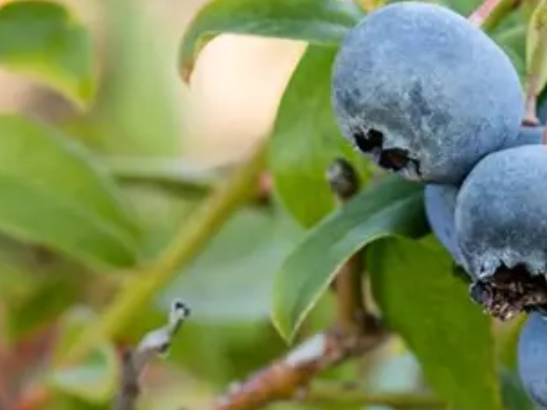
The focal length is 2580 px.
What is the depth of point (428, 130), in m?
0.204
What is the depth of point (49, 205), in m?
0.291
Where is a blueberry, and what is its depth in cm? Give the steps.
Pixel: (425, 93)
Edges: (338, 53), (515, 134)
Span in pixels = √((515 − 338)² + (134 − 53)²) = 195 px
Physical span ≈ 1.5 cm
Distance from the camera = focal length × physical span ÷ span in pixels = 2580 × 1.5 ÷ 195 = 19.8 cm
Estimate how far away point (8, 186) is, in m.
0.292
